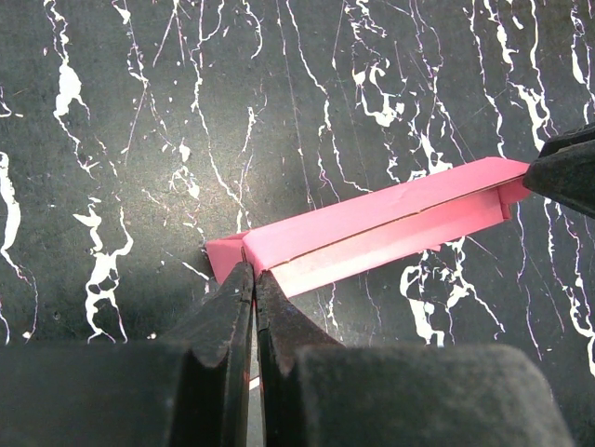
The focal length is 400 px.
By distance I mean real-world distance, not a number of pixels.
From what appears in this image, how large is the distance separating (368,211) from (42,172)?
163 mm

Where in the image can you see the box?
(375, 228)

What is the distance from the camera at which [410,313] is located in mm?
266

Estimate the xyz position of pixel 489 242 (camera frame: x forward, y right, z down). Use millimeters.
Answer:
(292, 133, 13)

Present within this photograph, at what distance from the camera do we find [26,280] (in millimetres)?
187

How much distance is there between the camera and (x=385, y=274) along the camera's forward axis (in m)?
0.261

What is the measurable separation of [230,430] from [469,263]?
258 mm

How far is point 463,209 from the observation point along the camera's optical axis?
188 millimetres

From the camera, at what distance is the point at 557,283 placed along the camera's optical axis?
0.313 m

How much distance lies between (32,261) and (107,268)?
0.036m

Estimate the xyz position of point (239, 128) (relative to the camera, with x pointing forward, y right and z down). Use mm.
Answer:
(233, -34, -55)

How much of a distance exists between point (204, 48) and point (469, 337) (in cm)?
25.1

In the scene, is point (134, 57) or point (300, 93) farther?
point (300, 93)

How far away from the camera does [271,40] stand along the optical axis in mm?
244

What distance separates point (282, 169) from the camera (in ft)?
0.790

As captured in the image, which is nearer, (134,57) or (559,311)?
(134,57)

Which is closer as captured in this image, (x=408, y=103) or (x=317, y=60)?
(x=317, y=60)

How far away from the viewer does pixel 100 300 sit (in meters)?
0.199
